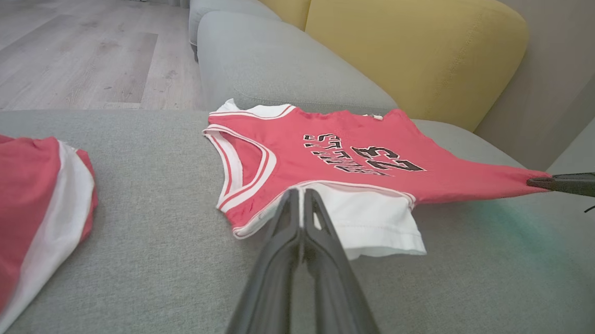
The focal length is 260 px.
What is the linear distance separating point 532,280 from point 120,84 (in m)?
1.566

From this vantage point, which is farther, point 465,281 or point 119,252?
point 465,281

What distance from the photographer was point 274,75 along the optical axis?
2.304ft

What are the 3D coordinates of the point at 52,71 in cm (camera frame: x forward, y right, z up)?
(118.3, -116.3, 45.6)

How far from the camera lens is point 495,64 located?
29.50 inches

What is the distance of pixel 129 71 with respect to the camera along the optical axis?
53.13 inches

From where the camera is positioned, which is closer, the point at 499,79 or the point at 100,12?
the point at 499,79

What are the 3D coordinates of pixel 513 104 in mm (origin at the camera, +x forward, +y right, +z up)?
(841, 734, 212)

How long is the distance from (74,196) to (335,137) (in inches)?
13.32

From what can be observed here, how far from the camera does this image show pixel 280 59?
0.799 meters

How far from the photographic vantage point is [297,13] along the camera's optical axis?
1636 millimetres

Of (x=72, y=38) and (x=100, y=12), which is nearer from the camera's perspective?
(x=72, y=38)

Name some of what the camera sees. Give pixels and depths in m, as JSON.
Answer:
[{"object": "garment", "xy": [290, 149], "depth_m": 0.361}]

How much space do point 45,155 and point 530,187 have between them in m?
0.540

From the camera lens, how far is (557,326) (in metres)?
0.261

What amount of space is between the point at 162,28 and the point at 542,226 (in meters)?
2.616

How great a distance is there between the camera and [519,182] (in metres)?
0.345

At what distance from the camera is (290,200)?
9.5 cm
